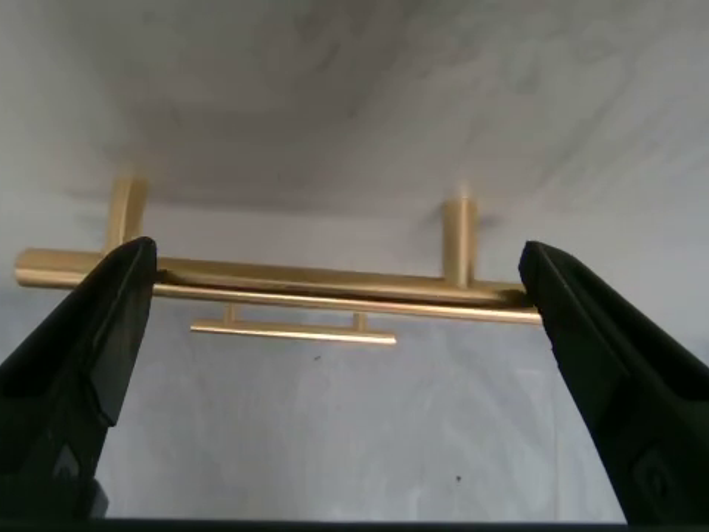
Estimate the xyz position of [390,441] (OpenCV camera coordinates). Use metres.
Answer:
(0.038, 0.193, 0.539)

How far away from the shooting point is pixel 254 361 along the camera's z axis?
1.762 feet

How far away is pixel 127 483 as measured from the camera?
1.612 feet

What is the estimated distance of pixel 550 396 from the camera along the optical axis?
0.572m

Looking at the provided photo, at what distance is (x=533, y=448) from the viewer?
1.833 feet

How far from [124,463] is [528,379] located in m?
0.456

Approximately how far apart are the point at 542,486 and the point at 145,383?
452 mm

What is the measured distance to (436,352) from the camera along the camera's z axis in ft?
1.853

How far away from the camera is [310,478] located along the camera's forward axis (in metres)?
0.520

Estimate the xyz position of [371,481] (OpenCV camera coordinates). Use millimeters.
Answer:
(17, 233, 528)

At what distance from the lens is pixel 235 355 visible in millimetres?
536

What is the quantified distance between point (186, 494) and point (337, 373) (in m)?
0.206

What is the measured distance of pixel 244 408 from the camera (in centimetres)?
52.5

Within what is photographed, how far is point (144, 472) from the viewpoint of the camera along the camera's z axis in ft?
1.630

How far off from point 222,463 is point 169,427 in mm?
70

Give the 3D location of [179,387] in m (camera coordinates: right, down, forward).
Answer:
(-0.195, 0.136, 0.520)

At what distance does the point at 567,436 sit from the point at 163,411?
45.2cm

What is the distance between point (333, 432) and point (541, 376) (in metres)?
0.246
